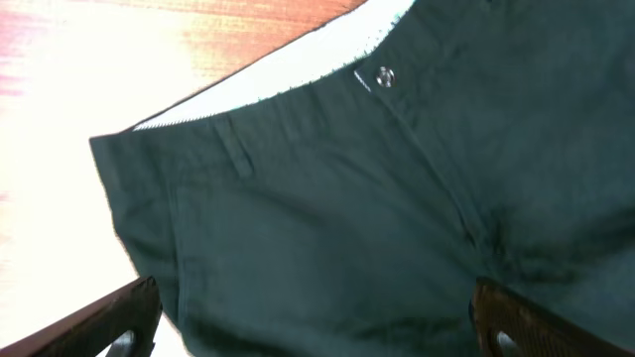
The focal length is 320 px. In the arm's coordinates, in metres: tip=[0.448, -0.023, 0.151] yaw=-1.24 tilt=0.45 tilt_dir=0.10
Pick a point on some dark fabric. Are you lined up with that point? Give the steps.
Dark fabric: pixel (320, 208)
Spot straight below the gripper: (294, 219)
Gap right in the image: about 0.021 m
Gap up in the image: about 0.009 m
Image right, in the arm's axes = (cos(yaw), sin(yaw)) = (cos(-1.24), sin(-1.24)) = (0.325, -0.946)
Image up, in the arm's axes = (-sin(yaw), cos(yaw)) = (0.946, 0.325)
Move = gap right * image right + gap up * image up = 0.021 * (0.325, -0.946) + 0.009 * (0.946, 0.325) = (0.015, -0.017) m
New position = tip + move = (0.448, -0.023) + (0.015, -0.017) = (0.463, -0.040) m
Length of the move = sqrt(0.015^2 + (-0.017)^2) = 0.023 m
Lined up (within 0.02 m)? 0.023 >= 0.02, so no
